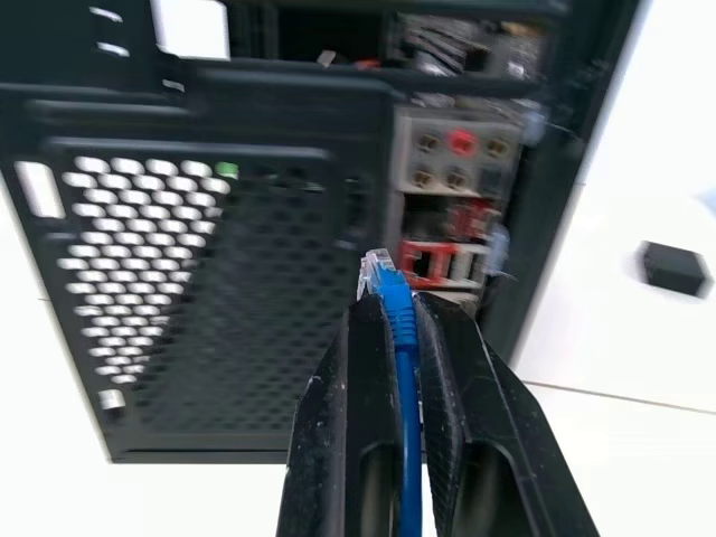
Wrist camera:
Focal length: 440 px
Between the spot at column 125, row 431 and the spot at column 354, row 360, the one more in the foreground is the spot at column 354, row 360.
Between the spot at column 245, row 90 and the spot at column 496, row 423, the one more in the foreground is the spot at column 496, row 423.
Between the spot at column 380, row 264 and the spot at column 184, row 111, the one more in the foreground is the spot at column 380, row 264.
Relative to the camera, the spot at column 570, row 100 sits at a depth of 5.5 inches.
